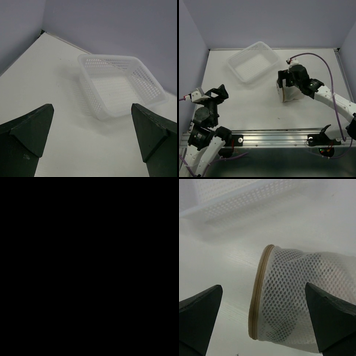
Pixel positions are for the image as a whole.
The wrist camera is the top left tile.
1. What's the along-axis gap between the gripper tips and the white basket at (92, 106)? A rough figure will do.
0.19 m in the pointing direction.
